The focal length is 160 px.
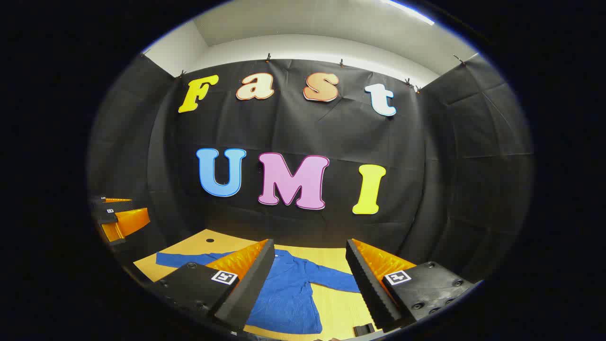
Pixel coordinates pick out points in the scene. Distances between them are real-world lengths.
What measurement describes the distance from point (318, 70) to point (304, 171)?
82.7 cm

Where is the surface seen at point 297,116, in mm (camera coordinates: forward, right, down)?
(834, -40, -383)

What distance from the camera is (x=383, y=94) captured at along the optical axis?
2.779 ft

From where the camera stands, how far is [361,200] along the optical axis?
2.800 ft

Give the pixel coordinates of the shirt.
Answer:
[289, 296]

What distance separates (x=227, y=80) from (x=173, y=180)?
92.7cm

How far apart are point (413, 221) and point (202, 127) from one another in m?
1.689

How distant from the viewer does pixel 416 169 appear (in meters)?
0.845

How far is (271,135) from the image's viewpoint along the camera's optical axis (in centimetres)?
85.4

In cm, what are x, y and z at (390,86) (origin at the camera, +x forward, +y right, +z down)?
(85.1, 67.8, -77.8)

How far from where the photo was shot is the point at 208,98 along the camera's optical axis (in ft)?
2.674

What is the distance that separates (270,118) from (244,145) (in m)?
0.241

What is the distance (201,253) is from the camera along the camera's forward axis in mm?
585

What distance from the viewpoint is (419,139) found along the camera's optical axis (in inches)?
33.41

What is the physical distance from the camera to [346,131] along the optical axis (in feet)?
2.762
